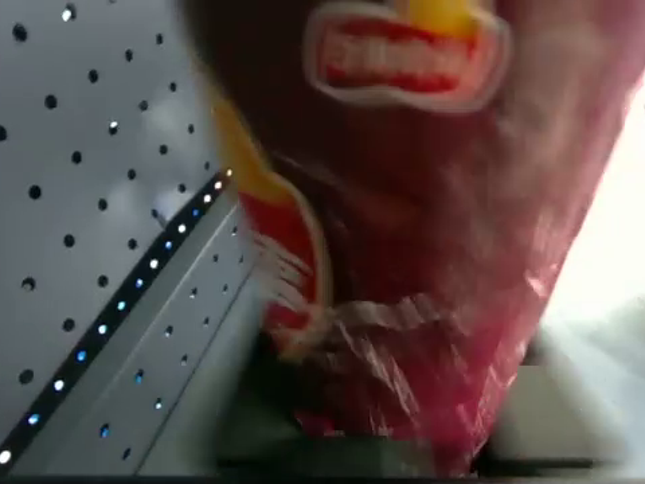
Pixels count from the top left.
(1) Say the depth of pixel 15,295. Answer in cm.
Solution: 17.8
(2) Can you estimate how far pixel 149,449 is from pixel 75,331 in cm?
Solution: 7.2
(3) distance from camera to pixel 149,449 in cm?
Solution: 22.1
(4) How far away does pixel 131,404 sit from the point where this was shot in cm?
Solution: 21.3
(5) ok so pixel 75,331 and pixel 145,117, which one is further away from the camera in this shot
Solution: pixel 145,117
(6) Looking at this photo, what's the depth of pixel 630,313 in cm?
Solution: 23.8
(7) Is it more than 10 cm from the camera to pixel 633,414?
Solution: Yes
